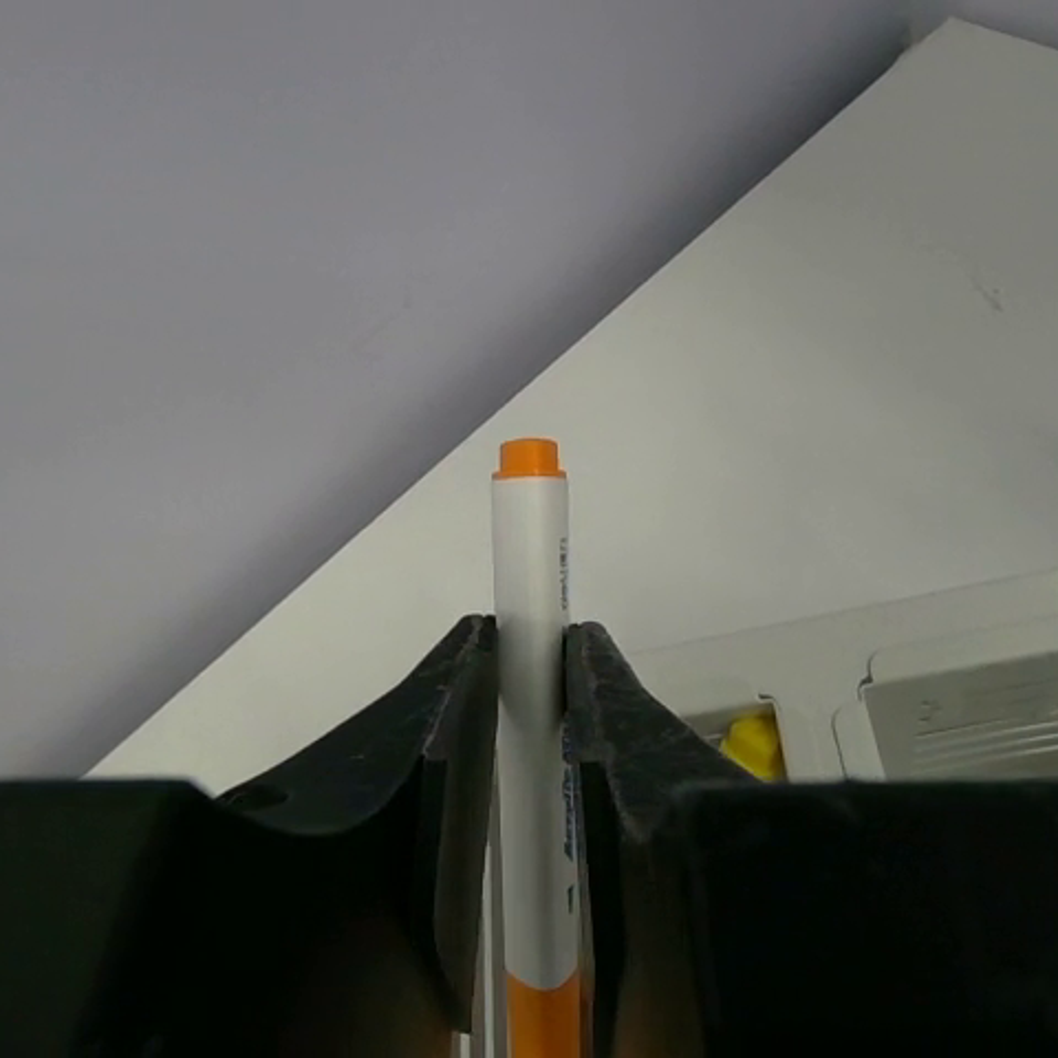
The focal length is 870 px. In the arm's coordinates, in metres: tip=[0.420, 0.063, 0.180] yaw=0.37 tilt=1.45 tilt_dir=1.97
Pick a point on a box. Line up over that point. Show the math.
Box: pixel (1048, 686)
Spot straight below the gripper: (532, 635)
Error right in the image ≈ 0.091 m
Error up in the image ≈ -0.001 m
Image right, in the arm's axes = (cos(yaw), sin(yaw)) = (cos(0.37), sin(0.37)) = (0.932, 0.362)
Image up, in the arm's axes = (-sin(yaw), cos(yaw)) = (-0.362, 0.932)
Move = error right × image right + error up × image up = 0.091 × (0.932, 0.362) + (-0.001) × (-0.362, 0.932) = (0.085, 0.032) m
New position = tip + move = (0.420, 0.063) + (0.085, 0.032) = (0.505, 0.095) m
Distance to move = √(0.085² + 0.032²) = 0.091 m
Already lined up (within 0.02 m)? 0.091 ≥ 0.02, so no
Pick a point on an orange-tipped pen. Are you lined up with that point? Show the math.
Orange-tipped pen: pixel (530, 576)
Spot straight below the gripper: (532, 635)
Error right in the image ≈ 0.005 m
Error up in the image ≈ 0.004 m
Image right, in the arm's axes = (cos(yaw), sin(yaw)) = (cos(0.37), sin(0.37)) = (0.932, 0.362)
Image up, in the arm's axes = (-sin(yaw), cos(yaw)) = (-0.362, 0.932)
Move = error right × image right + error up × image up = 0.005 × (0.932, 0.362) + 0.004 × (-0.362, 0.932) = (0.003, 0.006) m
New position = tip + move = (0.420, 0.063) + (0.003, 0.006) = (0.423, 0.069) m
Distance to move = √(0.003² + 0.006²) = 0.007 m
Lined up (within 0.02 m)? 0.007 < 0.02, so yes
